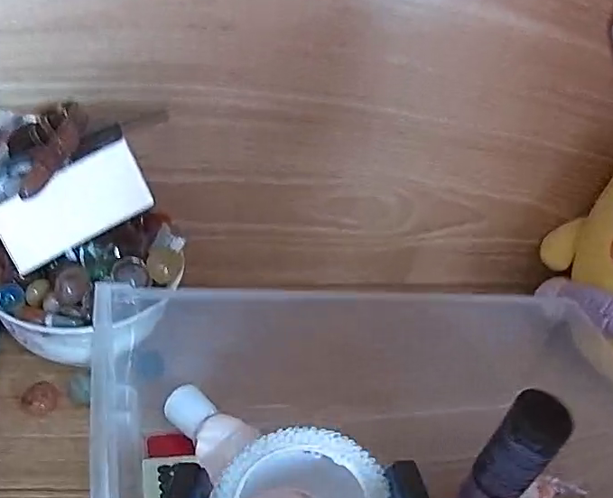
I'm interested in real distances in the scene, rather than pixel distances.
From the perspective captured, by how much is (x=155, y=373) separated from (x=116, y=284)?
57 mm

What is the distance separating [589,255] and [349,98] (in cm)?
20.1

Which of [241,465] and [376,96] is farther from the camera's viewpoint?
[376,96]

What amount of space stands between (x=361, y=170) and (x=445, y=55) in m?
0.092

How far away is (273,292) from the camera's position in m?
0.242

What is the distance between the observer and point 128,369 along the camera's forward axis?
24.8 cm

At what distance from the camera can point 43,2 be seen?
0.246 metres

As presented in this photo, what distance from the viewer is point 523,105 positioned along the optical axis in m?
0.354

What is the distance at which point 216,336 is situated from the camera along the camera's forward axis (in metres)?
0.247

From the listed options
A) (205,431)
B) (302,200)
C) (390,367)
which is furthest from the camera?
(302,200)

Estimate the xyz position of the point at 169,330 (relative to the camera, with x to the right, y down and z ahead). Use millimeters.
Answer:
(-61, 35, 239)

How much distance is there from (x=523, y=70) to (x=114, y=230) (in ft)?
0.897

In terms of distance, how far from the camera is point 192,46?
0.931ft

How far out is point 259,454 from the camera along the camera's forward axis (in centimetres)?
10.8

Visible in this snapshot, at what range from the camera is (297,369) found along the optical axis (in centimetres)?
27.0

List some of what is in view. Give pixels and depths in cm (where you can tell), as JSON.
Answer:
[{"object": "clear plastic bin", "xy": [390, 334]}, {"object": "dark purple tube", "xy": [509, 459], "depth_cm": 18.8}, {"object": "small white bottle", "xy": [209, 427], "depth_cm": 23.2}]

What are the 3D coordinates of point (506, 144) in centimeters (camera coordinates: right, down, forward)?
(14.0, -7.7, 36.9)

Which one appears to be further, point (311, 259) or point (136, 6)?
point (311, 259)
